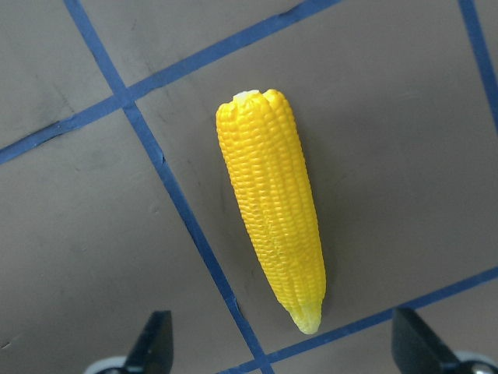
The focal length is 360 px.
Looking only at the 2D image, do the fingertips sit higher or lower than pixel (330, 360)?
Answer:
higher
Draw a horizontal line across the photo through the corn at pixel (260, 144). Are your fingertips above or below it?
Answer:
below
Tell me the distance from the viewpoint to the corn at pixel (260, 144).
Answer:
~219 millimetres
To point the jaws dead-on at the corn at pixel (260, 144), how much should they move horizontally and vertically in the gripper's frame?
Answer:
left: 7 millimetres; up: 78 millimetres
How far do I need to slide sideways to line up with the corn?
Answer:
left: 7 millimetres
